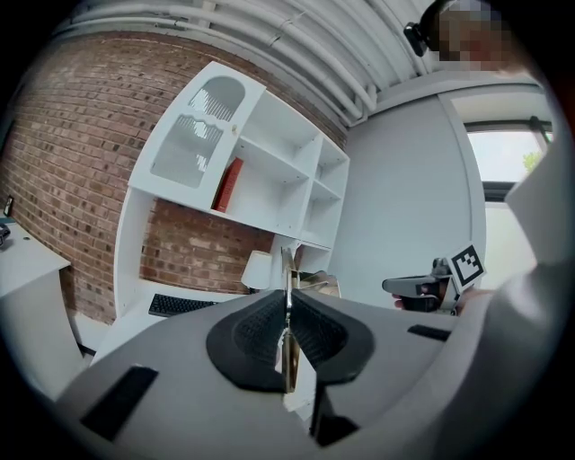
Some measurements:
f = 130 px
distance from camera to pixel (211,285) (inches): 28
pixel (169,194) or pixel (313,106) nearer camera: pixel (169,194)
pixel (169,259) depth value (inches): 23
spatial distance pixel (211,285) to pixel (186,172) (inches): 26
additional distance pixel (392,156) beyond pixel (207,207) (inches): 18
d(pixel (392,156), pixel (207,207)) (inches): 53
depth reading for pixel (186,172) (inches): 15
